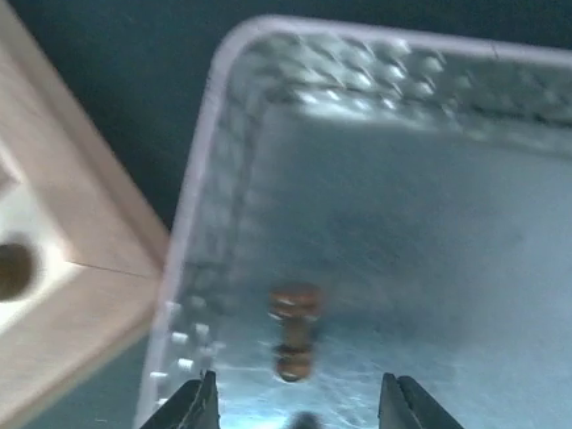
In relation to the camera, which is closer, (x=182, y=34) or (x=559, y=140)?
(x=559, y=140)

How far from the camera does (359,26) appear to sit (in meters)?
0.165

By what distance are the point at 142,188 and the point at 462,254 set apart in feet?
0.340

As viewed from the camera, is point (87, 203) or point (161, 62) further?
point (161, 62)

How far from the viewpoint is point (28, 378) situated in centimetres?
14.7

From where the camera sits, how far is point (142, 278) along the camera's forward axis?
0.471 feet

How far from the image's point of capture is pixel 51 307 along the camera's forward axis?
0.147m

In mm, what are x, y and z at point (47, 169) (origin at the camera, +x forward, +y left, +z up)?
(150, 70, 13)

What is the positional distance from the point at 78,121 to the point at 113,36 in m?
0.036

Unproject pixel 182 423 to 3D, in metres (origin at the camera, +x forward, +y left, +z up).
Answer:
(0.071, 0.015, -0.029)

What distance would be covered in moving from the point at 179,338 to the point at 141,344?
4.7 cm

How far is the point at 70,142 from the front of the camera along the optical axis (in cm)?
15.0

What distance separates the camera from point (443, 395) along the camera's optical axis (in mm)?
150

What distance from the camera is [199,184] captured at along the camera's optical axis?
119mm

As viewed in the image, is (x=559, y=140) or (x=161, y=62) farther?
(x=161, y=62)

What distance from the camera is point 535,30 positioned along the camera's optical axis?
156 millimetres

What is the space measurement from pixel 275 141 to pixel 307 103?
0.015m

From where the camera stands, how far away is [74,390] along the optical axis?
0.170 m

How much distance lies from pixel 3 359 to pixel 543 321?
0.158 meters

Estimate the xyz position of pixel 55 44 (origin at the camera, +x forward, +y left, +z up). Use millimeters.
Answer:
(180, 81, 60)

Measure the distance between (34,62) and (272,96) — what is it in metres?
0.077
